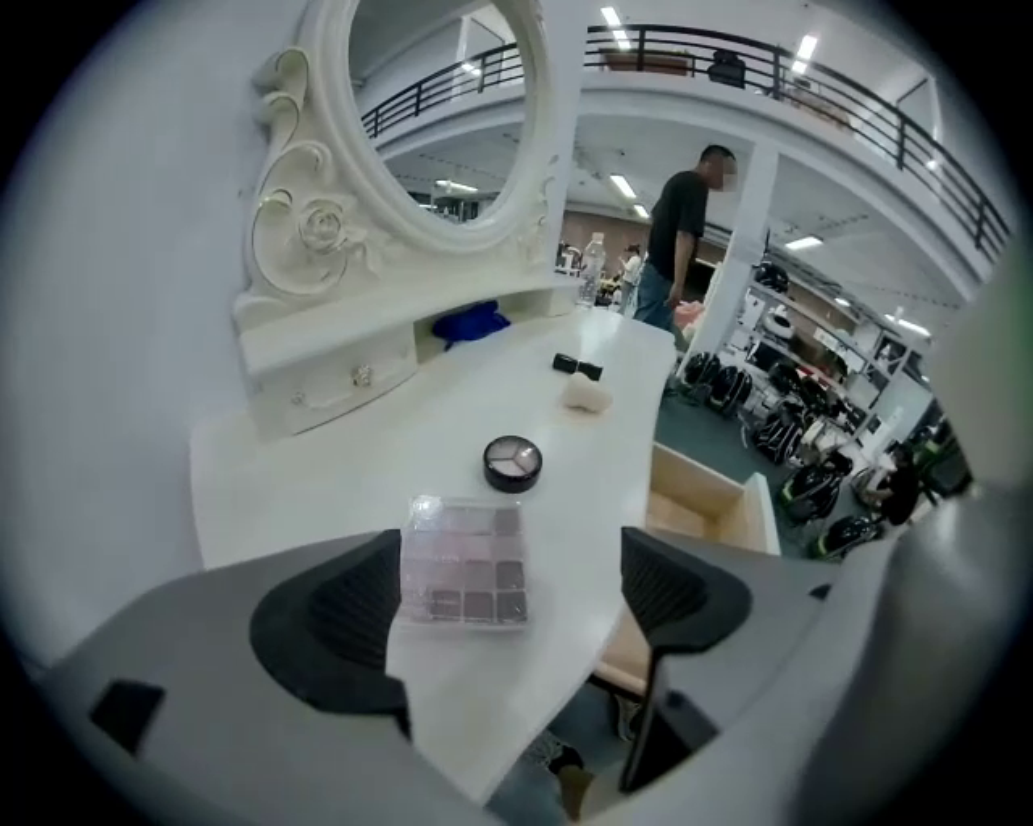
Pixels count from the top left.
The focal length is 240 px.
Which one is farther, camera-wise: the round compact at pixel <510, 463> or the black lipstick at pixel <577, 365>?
black lipstick
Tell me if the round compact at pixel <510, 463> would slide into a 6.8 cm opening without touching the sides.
yes
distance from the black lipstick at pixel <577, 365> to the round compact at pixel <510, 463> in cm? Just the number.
21.4
